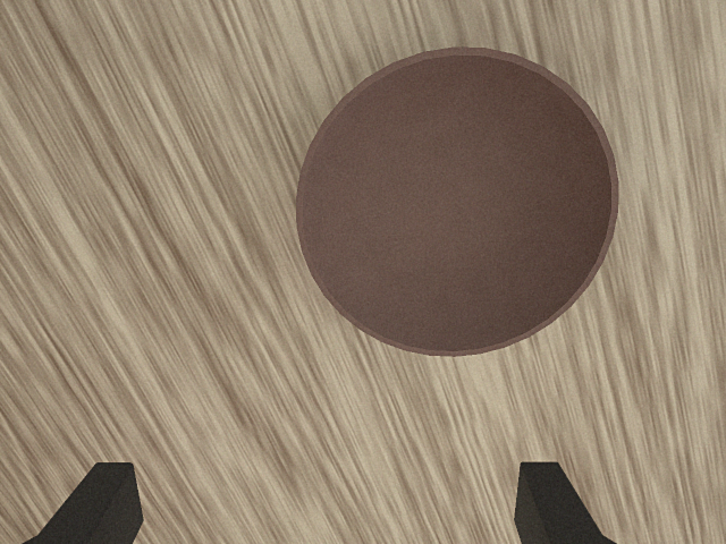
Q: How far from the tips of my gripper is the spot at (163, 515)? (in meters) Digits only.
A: 0.297
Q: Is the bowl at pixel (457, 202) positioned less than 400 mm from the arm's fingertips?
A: Yep
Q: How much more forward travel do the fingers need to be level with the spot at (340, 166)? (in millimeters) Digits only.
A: 157
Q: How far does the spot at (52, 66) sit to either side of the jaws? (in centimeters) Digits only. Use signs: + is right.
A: -14.2
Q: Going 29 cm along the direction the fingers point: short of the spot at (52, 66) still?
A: Nope
